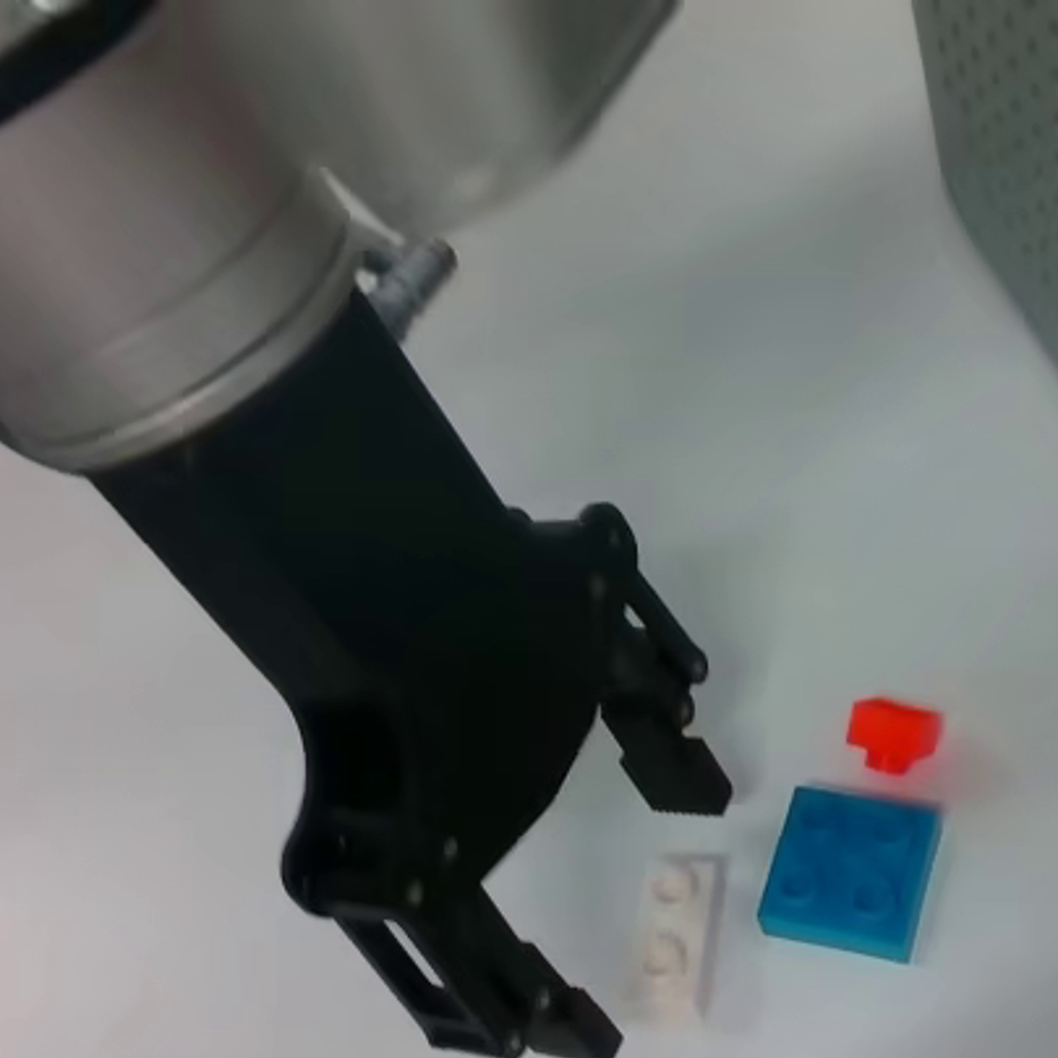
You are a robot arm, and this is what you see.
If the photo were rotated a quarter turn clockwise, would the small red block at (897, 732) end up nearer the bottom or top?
bottom

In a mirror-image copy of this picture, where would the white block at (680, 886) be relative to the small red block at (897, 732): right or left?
right

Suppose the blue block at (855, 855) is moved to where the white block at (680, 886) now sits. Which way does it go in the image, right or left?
left

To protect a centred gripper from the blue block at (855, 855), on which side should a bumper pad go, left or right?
right

